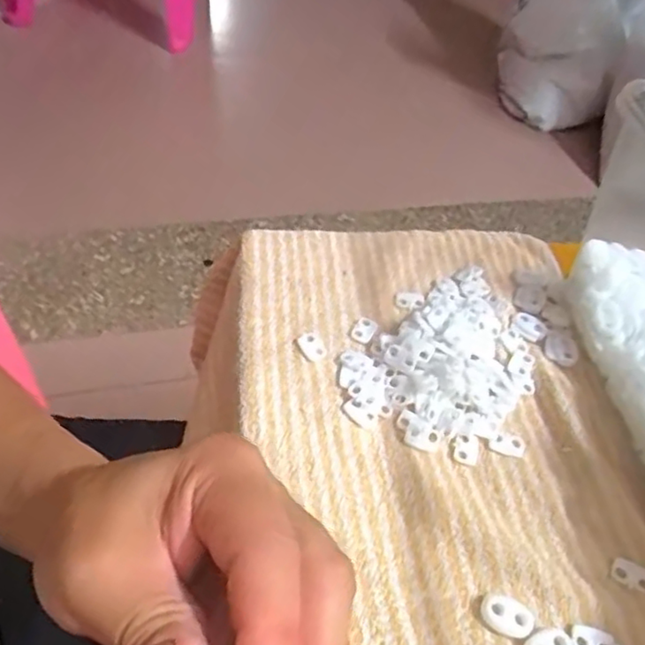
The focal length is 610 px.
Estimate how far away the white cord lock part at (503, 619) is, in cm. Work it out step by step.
Edges: (480, 604), (534, 628)
Real size ≈ 2.6 cm
Apparent size = √((534 − 480)² + (628 − 604)²) = 59 px
Depth = focal length × real size ÷ apparent size = 610 × 2.6 ÷ 59 = 26.9 cm
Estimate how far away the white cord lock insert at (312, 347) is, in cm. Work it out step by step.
Edges: (302, 333), (320, 360)
Real size ≈ 1.9 cm
Apparent size = √((320 − 302)² + (360 − 333)²) = 32 px
Depth = focal length × real size ÷ apparent size = 610 × 1.9 ÷ 32 = 36.2 cm
